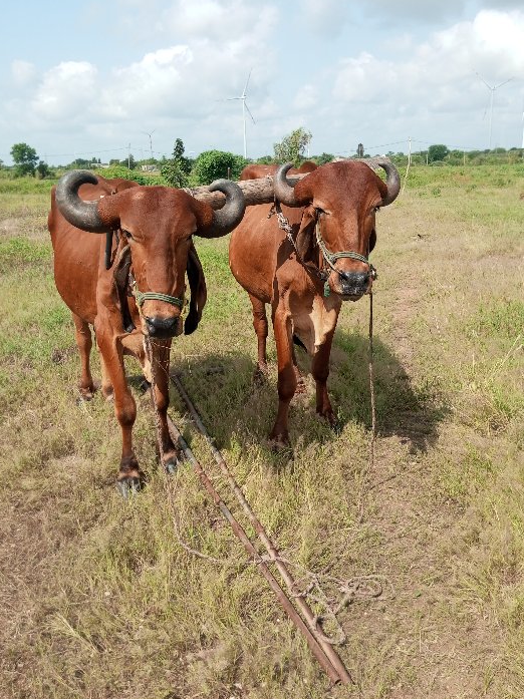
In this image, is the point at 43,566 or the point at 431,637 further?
the point at 43,566

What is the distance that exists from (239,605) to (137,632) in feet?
1.97

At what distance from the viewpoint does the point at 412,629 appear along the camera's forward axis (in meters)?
3.25

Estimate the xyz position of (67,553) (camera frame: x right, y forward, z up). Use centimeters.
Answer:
(-133, 384, -139)

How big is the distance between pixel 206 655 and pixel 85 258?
11.5ft

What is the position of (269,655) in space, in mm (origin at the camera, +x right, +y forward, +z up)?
(41, 3057, -1664)

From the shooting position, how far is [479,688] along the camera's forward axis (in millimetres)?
2874

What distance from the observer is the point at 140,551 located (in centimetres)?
382

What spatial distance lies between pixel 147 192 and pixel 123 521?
2369 mm

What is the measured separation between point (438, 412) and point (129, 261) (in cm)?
339

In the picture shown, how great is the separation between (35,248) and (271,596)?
13.1 metres

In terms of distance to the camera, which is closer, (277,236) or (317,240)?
(317,240)

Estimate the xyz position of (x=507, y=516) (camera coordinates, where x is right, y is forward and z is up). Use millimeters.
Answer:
(1692, 3864, -1155)

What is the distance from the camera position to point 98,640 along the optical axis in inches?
125

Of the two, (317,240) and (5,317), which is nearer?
(317,240)

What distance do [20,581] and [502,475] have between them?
11.5 ft

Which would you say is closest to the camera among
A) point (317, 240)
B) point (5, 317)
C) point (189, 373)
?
point (317, 240)

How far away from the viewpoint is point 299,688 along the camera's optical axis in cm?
284

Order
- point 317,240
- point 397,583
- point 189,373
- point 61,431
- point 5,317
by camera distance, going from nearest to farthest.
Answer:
point 397,583, point 317,240, point 61,431, point 189,373, point 5,317

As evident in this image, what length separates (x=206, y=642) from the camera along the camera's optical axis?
124 inches

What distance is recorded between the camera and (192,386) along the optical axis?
20.7 ft

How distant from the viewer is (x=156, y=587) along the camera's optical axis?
344 cm

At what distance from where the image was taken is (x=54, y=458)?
499cm
